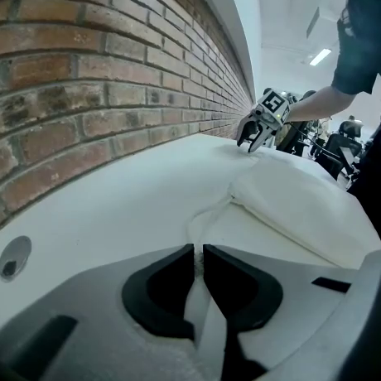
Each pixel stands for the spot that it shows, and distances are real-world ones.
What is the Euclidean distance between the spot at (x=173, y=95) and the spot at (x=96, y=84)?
10.4 in
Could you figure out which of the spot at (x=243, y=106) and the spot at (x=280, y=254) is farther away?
the spot at (x=243, y=106)
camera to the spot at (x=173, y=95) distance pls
14.2 in
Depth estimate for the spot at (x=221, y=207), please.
6.7 in
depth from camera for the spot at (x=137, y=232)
5.2 in
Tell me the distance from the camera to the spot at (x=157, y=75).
10.7 in
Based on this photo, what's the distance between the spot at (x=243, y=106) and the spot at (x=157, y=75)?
84.6 in
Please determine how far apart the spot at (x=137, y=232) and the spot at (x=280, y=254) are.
6.2 in
